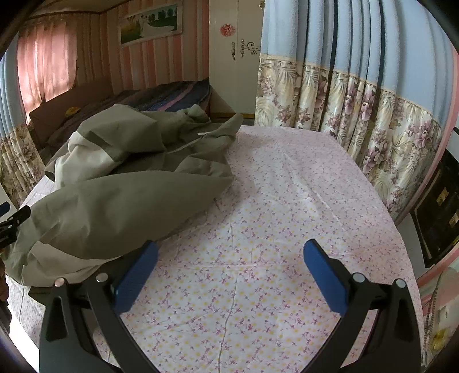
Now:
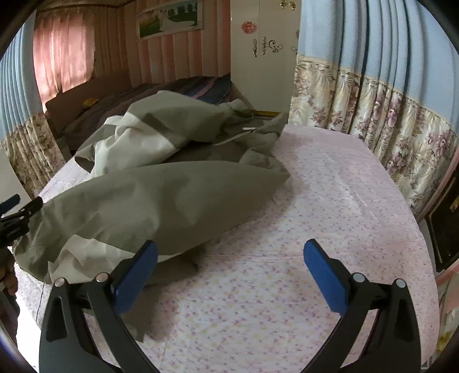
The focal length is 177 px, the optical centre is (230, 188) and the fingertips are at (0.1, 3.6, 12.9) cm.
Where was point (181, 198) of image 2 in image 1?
[111, 208]
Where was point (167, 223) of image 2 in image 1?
[97, 230]
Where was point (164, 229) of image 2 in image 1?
[94, 236]
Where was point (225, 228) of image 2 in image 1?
[160, 236]
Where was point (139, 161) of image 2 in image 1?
[86, 175]
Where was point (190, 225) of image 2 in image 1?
[115, 234]
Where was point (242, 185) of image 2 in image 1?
[171, 194]
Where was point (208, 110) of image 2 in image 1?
[143, 123]
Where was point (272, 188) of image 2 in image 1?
[212, 194]
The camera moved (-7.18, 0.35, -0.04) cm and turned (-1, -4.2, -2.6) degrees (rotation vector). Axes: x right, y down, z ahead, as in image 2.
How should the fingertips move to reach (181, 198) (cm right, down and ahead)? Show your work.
Same point in image 1: (111, 208)
Lens distortion: too large to triangulate
Depth ~ 17.5 cm
Right of the camera ~ -5.0 cm
Down from the camera ~ 1.0 cm
From the fingertips = (right, down, depth) - fingertips = (-5.0, 1.0, 17.5) - (0.1, 3.6, 12.9) = (-5.1, -2.6, 4.6) cm
Is that point where the fingertips would close? no
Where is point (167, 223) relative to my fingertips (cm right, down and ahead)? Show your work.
Same point in image 1: (97, 230)
Lens distortion: too large to triangulate
Depth ~ 15.5 cm
Right of the camera ~ -5.8 cm
Down from the camera ~ 3.2 cm
From the fingertips = (right, down, depth) - fingertips = (-5.8, 3.2, 15.5) - (0.1, 3.6, 12.9) = (-5.9, -0.4, 2.6) cm
Is that point where the fingertips would close? no
